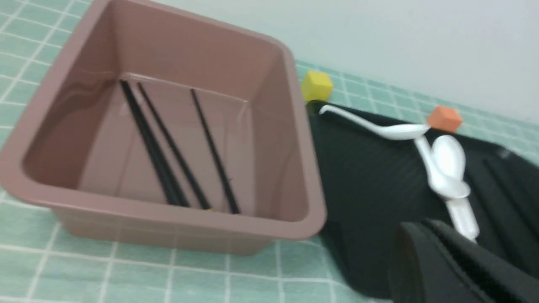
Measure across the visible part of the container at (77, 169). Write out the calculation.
True span ≈ 22.6 cm
Edge pixels: (27, 107), (312, 143)
Span in pixels = √((312 − 27)² + (143 − 107)²) = 287 px
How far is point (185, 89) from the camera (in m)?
0.488
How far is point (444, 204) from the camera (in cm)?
48.6
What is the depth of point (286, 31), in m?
0.614
